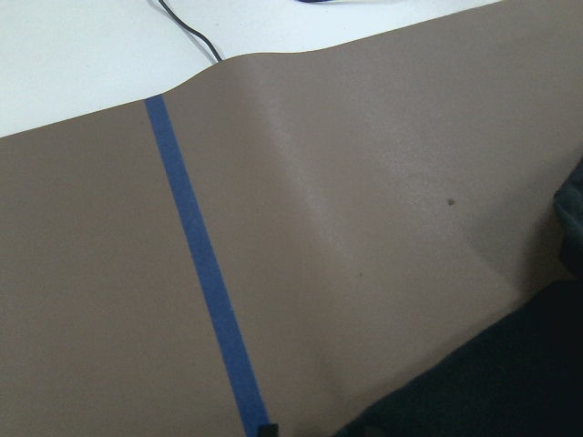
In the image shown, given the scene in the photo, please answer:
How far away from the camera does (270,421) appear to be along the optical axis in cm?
16.5

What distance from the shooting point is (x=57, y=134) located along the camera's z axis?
22.2 cm

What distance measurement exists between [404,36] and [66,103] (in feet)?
0.930

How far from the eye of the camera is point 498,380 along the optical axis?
0.557 feet

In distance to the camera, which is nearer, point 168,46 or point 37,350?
point 37,350

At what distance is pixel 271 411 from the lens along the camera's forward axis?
0.545ft

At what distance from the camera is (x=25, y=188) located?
208 millimetres

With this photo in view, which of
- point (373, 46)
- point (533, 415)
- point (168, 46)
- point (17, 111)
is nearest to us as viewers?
point (533, 415)

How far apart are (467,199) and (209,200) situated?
0.127 m

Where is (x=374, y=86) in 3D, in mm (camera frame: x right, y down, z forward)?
(47, -76, 239)

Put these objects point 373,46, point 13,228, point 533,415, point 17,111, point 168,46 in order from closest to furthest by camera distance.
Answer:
point 533,415
point 13,228
point 373,46
point 17,111
point 168,46

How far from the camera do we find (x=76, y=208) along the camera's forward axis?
0.204 m

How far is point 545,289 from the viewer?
18.9cm

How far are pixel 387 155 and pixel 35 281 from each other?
0.581 feet

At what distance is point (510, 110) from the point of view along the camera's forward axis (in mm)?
233

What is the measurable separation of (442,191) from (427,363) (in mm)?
84

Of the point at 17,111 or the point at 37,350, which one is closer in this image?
the point at 37,350

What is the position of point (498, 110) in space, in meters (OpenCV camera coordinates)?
(0.114, -0.061, 0.233)

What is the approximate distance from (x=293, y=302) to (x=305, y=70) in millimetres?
135

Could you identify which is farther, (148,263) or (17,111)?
(17,111)

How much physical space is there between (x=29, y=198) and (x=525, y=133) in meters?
0.256

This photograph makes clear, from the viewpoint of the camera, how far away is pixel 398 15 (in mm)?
420

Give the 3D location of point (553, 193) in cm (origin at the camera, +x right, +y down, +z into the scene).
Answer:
(13.1, -1.4, 21.1)
